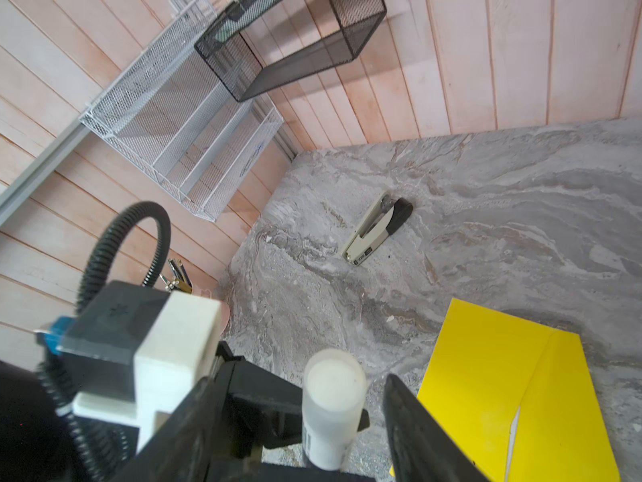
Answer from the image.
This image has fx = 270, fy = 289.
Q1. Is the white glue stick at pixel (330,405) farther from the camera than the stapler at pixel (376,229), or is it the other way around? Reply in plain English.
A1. The stapler is deeper.

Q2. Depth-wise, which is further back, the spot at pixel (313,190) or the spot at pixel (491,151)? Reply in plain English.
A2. The spot at pixel (313,190), by depth.

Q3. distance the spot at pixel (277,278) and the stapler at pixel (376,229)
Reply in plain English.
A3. I'd say 9.7 inches.

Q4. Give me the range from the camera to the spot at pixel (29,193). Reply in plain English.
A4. Roughly 17.9 inches from the viewpoint.

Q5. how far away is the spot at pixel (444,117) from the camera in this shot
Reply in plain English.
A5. Looks like 22.0 inches.

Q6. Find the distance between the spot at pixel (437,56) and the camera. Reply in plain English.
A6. Looks like 18.9 inches.

